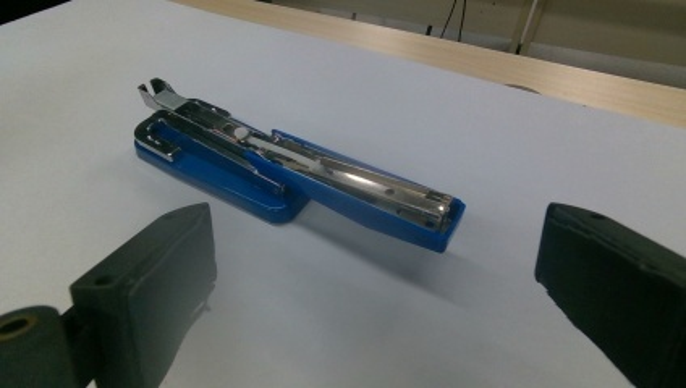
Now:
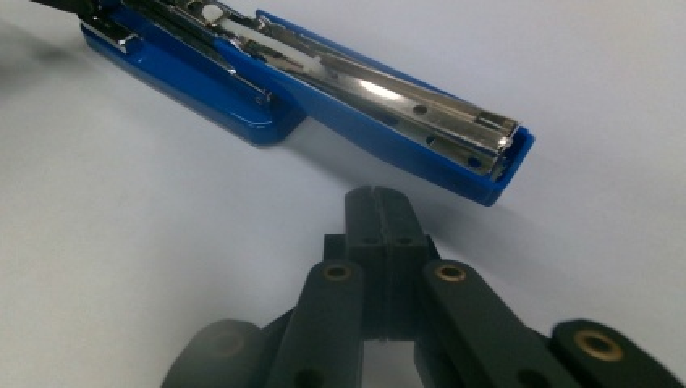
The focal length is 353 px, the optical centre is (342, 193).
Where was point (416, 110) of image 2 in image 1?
[387, 192]
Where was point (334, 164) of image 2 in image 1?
[332, 233]
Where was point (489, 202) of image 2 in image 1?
[441, 249]
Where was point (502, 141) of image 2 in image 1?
[441, 208]
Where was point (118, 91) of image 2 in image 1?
[164, 189]
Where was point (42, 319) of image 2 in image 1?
hidden
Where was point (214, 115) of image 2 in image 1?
[240, 203]
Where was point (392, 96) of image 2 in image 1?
[370, 184]
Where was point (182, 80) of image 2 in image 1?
[215, 179]
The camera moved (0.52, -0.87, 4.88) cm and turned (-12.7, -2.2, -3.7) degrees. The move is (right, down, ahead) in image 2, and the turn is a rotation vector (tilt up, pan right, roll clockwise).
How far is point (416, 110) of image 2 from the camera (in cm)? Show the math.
In image 1: (387, 192)
Lens distortion: small
With the camera's turn undone = (387, 192) rotated by (12.7, 2.2, 3.7) degrees = (405, 116)
Shift in x = 405 - 416 = -11 px
Pixels from centre = 405 - 342 = 63 px
Depth = (focal length × move right - pixels from centre × move ahead) / shift = (353 × 0.52 - 63 × 4.88) / (-11) = (183.56 - 307.44) / (-11) = -123.88 / (-11) = 11.3 cm
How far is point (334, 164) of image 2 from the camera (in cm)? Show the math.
In image 1: (332, 233)
Lens distortion: small
With the camera's turn undone = (332, 233) rotated by (12.7, 2.2, 3.7) degrees = (346, 154)
Shift in x = 346 - 334 = 12 px
Pixels from centre = 346 - 342 = 4 px
Depth = (focal length × move right - pixels from centre × move ahead) / shift = (353 × 0.52 - 4 × 4.88) / 12 = (183.56 - 19.52) / 12 = 164.04 / 12 = 13.7 cm
